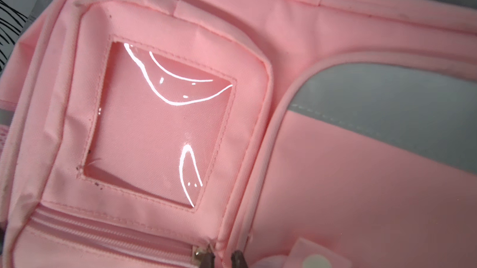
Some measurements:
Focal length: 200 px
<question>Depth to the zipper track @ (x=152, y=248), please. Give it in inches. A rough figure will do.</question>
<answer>The depth is 4 in.</answer>
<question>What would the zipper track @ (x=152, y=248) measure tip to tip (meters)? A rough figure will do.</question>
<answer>About 0.09 m.</answer>
